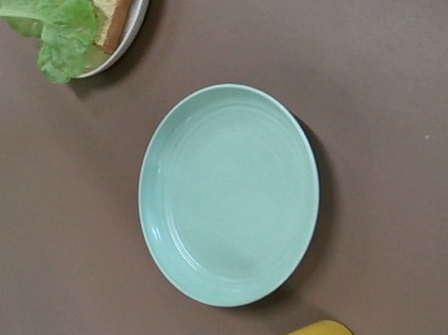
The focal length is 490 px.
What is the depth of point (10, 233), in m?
0.694
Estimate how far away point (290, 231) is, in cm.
40.5
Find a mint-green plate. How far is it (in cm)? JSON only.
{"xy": [230, 173], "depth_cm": 44.9}
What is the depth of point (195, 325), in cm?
48.0
